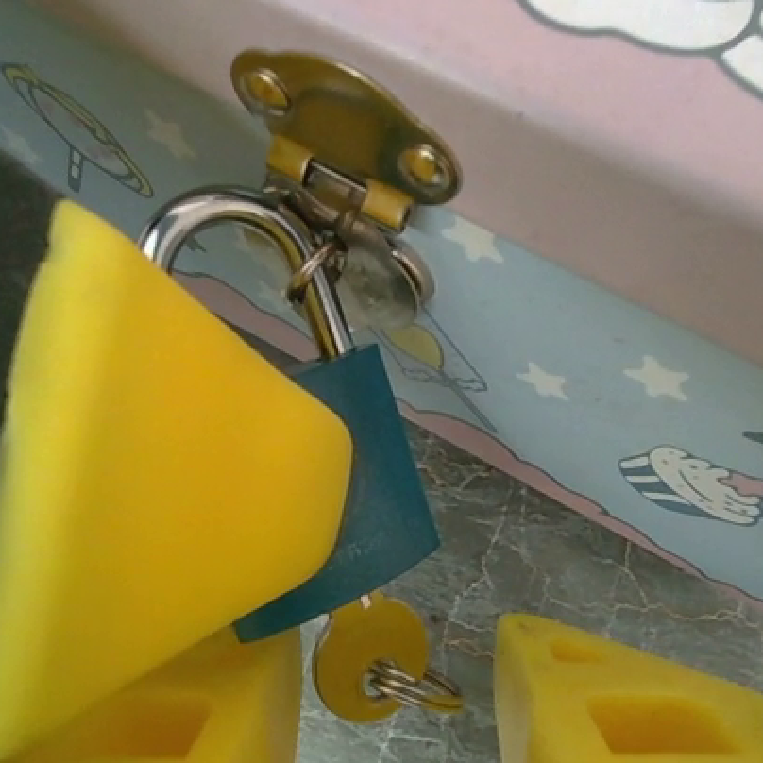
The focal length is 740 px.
Q: Is the target, the cartoon-printed tin at (694,153), left or right of where the fingers are?
A: right
Q: how far away is the brass hasp at (344,121) from the camera in this shot
(Unit: mm) Number only.
A: 69
Q: Find the gripper displacement, left-right and up-down in the camera view, that aligns it with the teal padlock at (365,491). (Unit: mm) Number only. Count left and down as positive.
A: (+4, -28)
Q: For the cartoon-printed tin at (694,153), give the up-or-down offset from the gripper's boresight in the wrist image. (Unit: mm) Number only. Positive means down.
A: -63
Q: Do the fingers need to come up or go down in the wrist cam's view to aim at the brass hasp at (344,121)?
A: up
Q: Sideways, where's the brass hasp at (344,121) compared to the fingertips, in mm? Number only. Use signs: + is left.
A: +5
